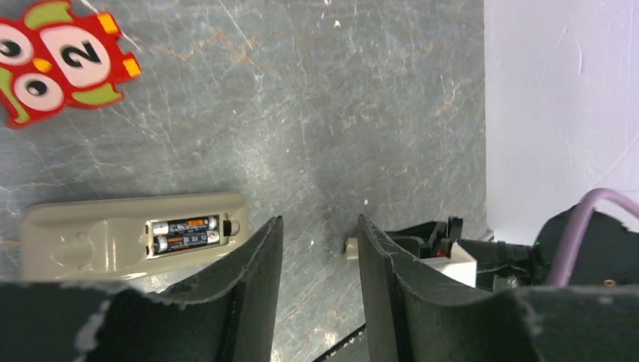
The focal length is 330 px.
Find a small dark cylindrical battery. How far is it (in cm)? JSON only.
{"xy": [196, 224], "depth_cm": 22.0}
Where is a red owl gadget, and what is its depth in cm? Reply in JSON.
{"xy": [65, 64], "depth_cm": 16.7}
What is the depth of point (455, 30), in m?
0.584
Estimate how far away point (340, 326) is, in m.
0.369
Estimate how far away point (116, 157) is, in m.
0.201
